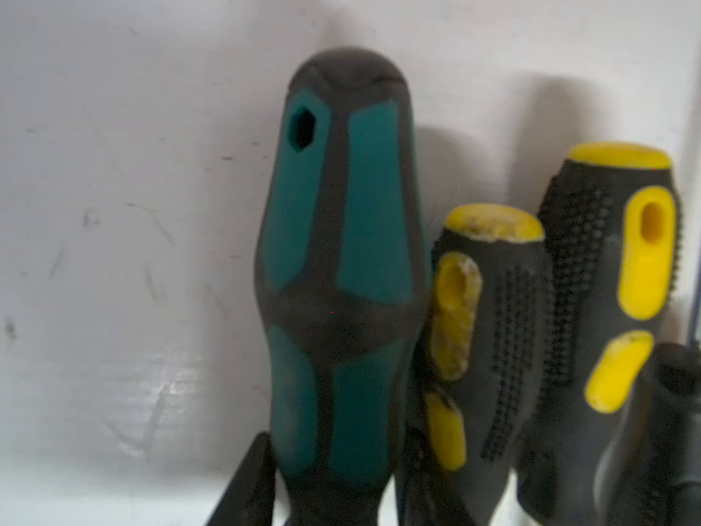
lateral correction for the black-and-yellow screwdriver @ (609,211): right
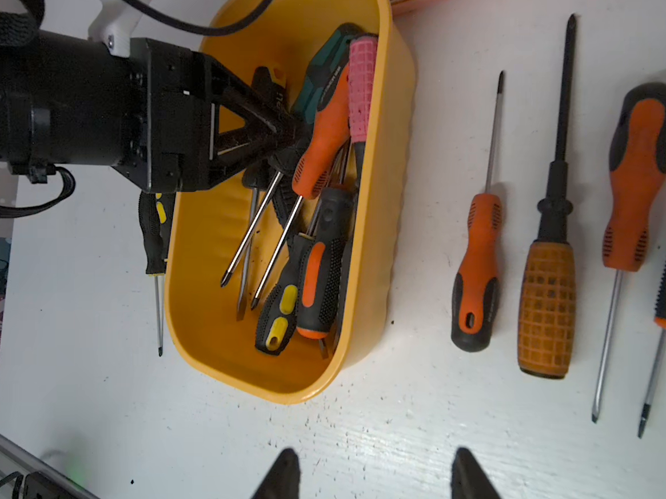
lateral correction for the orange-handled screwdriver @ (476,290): right
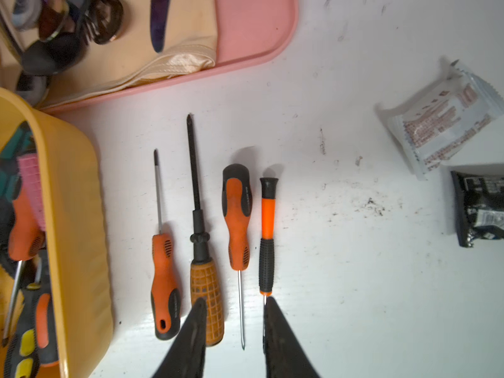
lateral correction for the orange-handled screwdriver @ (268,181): right
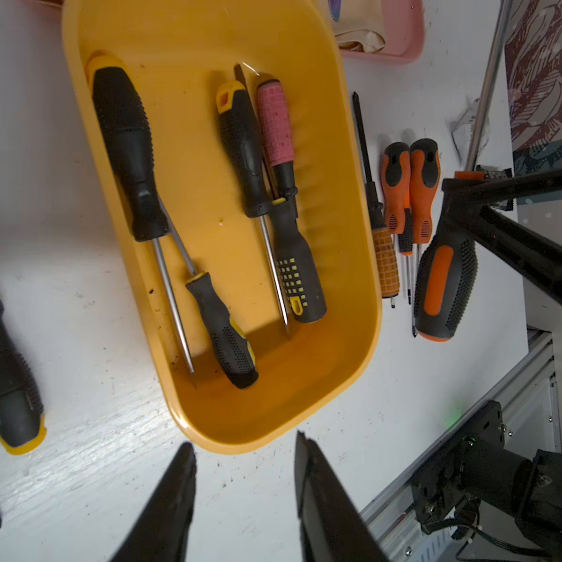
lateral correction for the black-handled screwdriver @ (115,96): left
